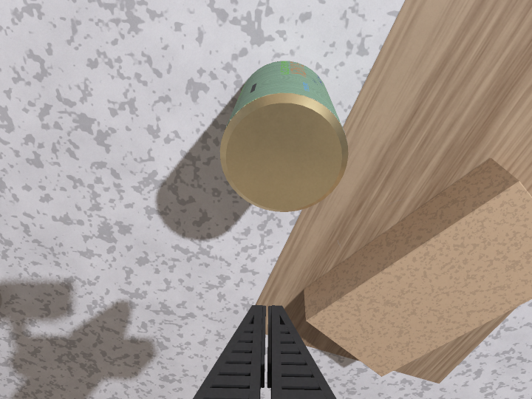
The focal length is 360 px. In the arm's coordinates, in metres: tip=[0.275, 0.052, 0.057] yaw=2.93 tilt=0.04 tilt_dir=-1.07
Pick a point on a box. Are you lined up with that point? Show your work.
Box: at (431, 273)
Going straight down, the gripper lands at: (273, 194)
Offset right in the picture ≈ 0.141 m
Offset up in the picture ≈ -0.112 m
Picture right, in the arm's axes = (cos(yaw), sin(yaw)) = (cos(2.93), sin(2.93)) = (-0.978, 0.210)
Picture up, in the arm's axes = (-sin(yaw), cos(yaw)) = (-0.210, -0.978)
Move = offset right × picture right + offset up × picture up = 0.141 × (-0.978, 0.210) + (-0.112) × (-0.210, -0.978) = (-0.114, 0.139) m
New position = tip + move = (0.275, 0.052) + (-0.114, 0.139) = (0.161, 0.191) m
Length of the move = √((-0.114)² + 0.139²) = 0.180 m
Lined up (within 0.02 m)? 0.180 ≥ 0.02, so no
